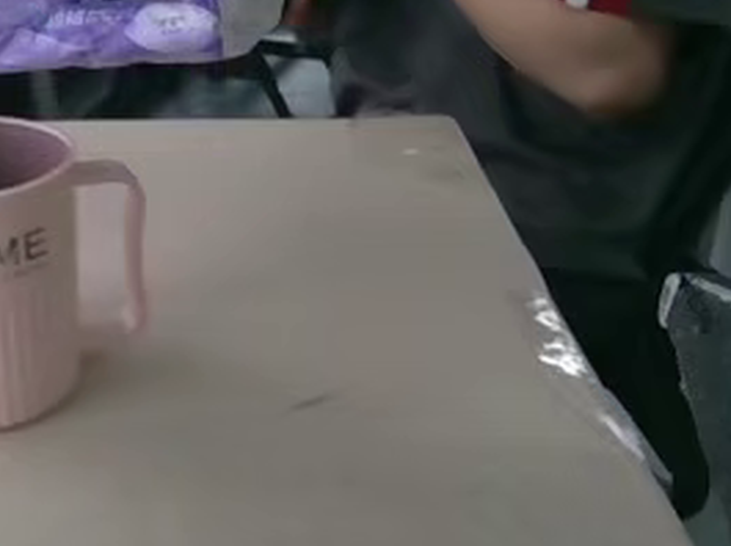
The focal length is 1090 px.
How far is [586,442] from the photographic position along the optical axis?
406mm

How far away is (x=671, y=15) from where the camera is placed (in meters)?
0.923

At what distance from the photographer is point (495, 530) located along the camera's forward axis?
14.19 inches

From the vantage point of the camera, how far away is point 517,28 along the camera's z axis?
976 mm

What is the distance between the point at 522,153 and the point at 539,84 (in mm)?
72

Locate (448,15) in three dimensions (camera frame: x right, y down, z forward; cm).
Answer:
(7.6, -24.2, 104.1)

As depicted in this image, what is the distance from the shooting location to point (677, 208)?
104.4cm

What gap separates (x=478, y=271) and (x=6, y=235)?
0.220m

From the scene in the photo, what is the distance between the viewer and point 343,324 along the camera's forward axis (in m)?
0.462

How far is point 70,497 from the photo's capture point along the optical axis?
35.4cm

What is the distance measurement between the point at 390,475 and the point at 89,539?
10.5cm

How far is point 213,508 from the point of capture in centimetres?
35.7

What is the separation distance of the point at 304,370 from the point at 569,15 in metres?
0.619

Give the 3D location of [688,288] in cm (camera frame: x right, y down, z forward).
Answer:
(2.9, 0.1, 10.6)

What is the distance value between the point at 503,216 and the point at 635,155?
0.521m

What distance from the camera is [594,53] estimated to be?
0.965m

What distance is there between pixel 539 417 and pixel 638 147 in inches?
25.63

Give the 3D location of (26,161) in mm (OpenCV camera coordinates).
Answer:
(-129, -43, 403)
